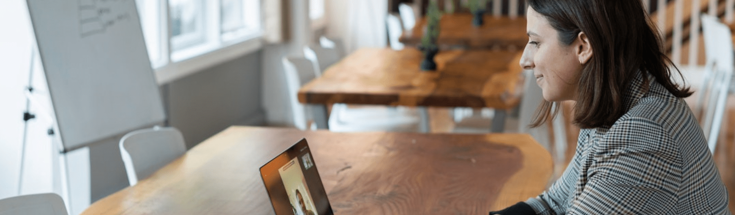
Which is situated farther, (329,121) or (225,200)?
(329,121)

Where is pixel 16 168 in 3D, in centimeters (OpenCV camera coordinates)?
(-143, 25, 340)

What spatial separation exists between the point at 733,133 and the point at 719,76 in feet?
2.56

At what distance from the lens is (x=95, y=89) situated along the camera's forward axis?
10.7 ft

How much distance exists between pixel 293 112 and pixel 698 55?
418 cm

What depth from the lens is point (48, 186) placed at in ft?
11.4

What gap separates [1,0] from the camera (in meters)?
3.25

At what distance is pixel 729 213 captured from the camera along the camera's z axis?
5.22 ft

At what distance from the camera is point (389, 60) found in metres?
4.56

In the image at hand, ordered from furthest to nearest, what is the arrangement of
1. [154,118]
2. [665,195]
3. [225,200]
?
[154,118], [225,200], [665,195]

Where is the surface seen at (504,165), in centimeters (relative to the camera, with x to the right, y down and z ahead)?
(40, 17, 241)

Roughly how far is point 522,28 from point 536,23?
4846mm

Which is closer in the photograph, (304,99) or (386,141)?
(386,141)

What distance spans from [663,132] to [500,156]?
1153mm

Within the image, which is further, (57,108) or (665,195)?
(57,108)

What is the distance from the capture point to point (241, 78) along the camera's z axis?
6.06 meters

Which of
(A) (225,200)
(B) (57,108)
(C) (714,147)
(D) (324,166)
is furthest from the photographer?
(C) (714,147)

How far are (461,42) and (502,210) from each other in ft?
12.9

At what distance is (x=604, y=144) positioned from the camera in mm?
1422

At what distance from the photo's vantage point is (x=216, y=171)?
2.32m

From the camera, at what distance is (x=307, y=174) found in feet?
5.73

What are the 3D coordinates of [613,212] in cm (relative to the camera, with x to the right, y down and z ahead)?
(41, 17, 138)

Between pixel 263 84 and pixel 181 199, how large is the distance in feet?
14.6
